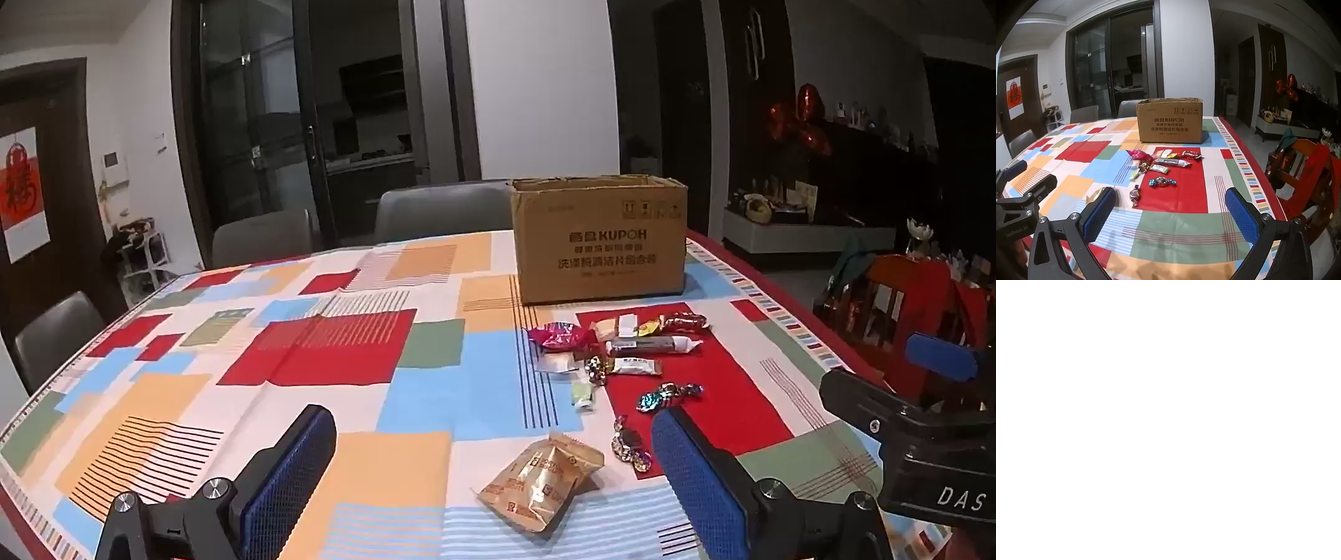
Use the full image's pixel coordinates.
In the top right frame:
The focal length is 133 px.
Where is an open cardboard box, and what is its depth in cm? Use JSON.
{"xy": [1170, 120], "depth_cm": 44.7}
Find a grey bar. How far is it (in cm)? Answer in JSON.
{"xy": [1172, 161], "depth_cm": 37.0}
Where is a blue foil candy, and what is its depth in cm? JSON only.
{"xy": [1162, 182], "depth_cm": 30.1}
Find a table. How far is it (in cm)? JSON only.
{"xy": [1179, 226], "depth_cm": 21.2}
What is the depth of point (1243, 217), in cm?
7.2
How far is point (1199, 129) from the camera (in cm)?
44.6
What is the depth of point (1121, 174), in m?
0.350
